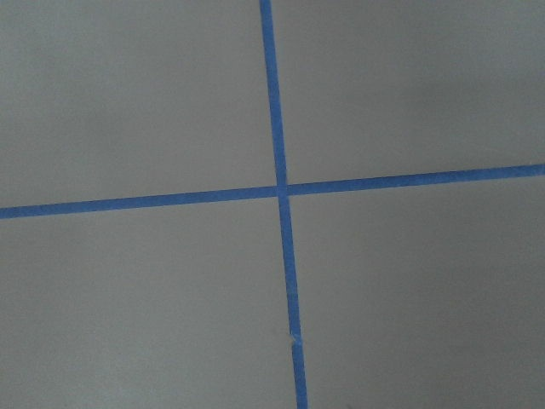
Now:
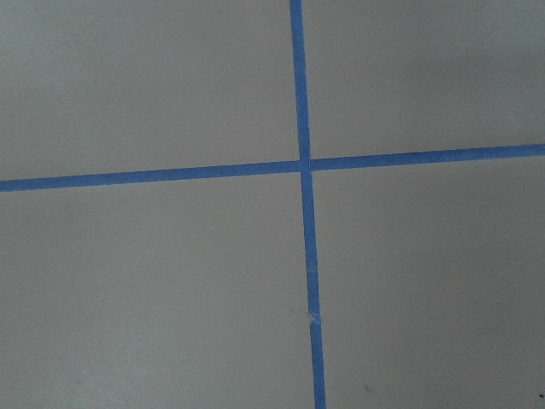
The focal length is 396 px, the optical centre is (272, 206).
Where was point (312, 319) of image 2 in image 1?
[293, 340]
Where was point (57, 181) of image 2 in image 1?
[42, 209]
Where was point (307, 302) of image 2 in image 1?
[287, 323]
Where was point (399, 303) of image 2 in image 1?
[377, 323]
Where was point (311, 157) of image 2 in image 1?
[287, 182]
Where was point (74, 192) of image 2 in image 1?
[59, 220]
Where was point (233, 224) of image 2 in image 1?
[214, 248]
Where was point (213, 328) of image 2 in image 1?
[196, 350]
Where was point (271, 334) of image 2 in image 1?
[252, 355]
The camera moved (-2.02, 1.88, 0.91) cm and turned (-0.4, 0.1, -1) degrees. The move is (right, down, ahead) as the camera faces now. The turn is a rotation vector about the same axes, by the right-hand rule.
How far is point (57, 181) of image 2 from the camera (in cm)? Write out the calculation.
Same point in image 1: (42, 209)
Lens distortion: small
With the camera's turn undone = (42, 209) rotated by (0.4, -0.1, 1) degrees = (41, 202)
Shift in y = 202 − 181 = 21 px
Pixels from centre = 202 − 206 = -4 px
Depth = (focal length × move down − pixels from centre × move ahead) ÷ shift = (396 × 1.88 − (-4) × 0.91) ÷ 21 = (744.48 − (-3.64)) ÷ 21 = 748.12 ÷ 21 = 35.6 cm
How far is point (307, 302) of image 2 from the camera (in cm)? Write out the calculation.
Same point in image 1: (287, 323)
Lens distortion: small
With the camera's turn undone = (287, 323) rotated by (0.4, -0.1, 1) degrees = (284, 320)
Shift in x = 284 − 307 = -23 px
Pixels from centre = 284 − 272 = 12 px
Depth = (focal length × move right − pixels from centre × move ahead) ÷ shift = (396 × (-2.02) − 12 × 0.91) ÷ (-23) = (-799.92 − 10.92) ÷ (-23) = -810.84 ÷ (-23) = 35.3 cm
